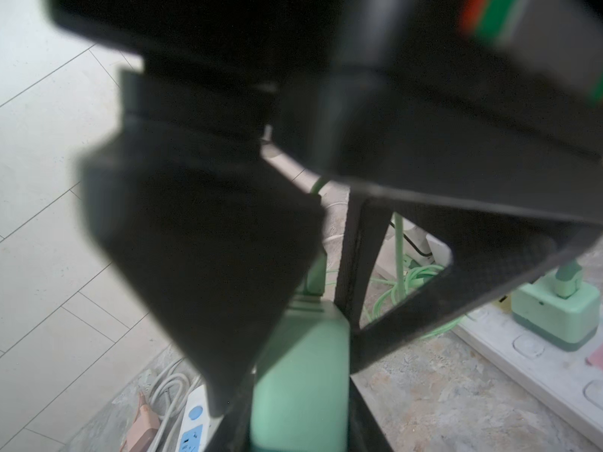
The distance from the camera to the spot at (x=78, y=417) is 48.4 centimeters.
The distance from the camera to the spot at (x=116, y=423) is 42.7 centimeters.
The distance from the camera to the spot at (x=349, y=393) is 7.8 centimeters.
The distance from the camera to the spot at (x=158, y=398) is 41.7 centimeters.
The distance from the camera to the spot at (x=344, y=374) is 6.9 centimeters.
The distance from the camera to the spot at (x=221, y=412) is 6.6 centimeters.
